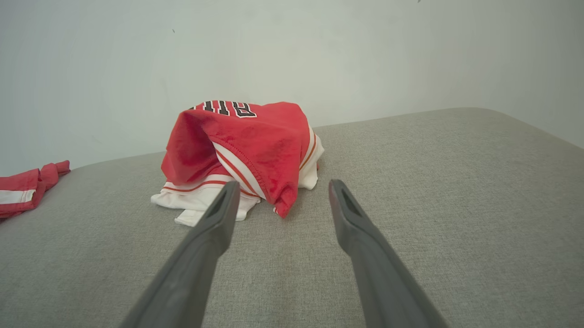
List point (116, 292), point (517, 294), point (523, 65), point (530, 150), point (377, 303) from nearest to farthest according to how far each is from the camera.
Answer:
point (377, 303) < point (517, 294) < point (116, 292) < point (530, 150) < point (523, 65)

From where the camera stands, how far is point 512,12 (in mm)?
456

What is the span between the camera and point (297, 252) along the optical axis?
8.08 inches

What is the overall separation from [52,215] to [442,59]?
839 millimetres

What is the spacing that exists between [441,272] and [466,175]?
138 mm

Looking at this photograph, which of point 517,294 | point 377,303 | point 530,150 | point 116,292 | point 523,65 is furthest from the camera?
point 523,65

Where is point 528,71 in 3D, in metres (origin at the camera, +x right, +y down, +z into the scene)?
(0.574, -0.271, 0.510)

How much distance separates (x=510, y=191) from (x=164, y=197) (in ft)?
1.299

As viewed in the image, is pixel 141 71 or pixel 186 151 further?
pixel 141 71

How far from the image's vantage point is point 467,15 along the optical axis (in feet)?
1.542

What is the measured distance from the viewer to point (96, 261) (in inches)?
9.44

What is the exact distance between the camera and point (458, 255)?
17.8 centimetres

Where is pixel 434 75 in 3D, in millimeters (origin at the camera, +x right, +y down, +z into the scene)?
(347, -263, 539)

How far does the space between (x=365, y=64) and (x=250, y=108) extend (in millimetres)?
403

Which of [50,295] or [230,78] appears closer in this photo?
[50,295]

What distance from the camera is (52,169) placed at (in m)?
0.491

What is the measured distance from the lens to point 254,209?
0.846ft

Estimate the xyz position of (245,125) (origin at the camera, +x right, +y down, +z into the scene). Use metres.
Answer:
(-0.046, -0.055, 0.216)

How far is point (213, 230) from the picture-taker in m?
0.082

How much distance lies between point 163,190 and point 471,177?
37.8cm

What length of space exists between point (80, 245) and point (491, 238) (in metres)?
0.439

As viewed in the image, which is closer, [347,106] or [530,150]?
[530,150]

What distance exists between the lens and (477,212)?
20.5cm
